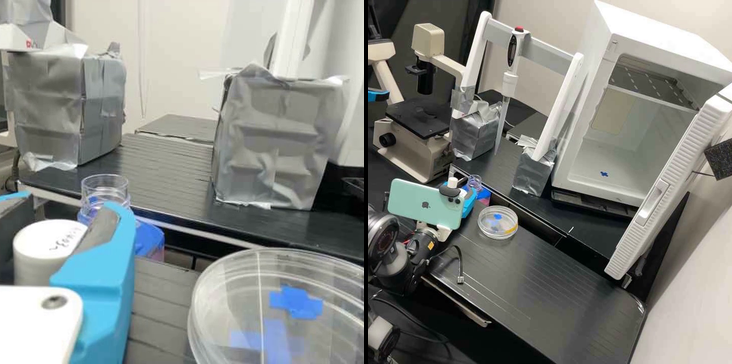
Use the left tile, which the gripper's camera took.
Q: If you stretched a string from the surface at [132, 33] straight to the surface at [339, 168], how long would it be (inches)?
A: 36.2 inches
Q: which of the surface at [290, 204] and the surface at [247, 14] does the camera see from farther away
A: the surface at [247, 14]
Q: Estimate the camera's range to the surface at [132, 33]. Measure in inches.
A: 41.4 inches
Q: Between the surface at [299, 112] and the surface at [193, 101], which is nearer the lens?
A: the surface at [299, 112]
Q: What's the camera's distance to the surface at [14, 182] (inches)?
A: 16.7 inches
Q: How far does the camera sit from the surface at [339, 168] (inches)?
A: 12.5 inches
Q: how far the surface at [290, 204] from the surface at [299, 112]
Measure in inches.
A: 3.2 inches
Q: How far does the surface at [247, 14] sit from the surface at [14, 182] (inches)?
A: 15.5 inches
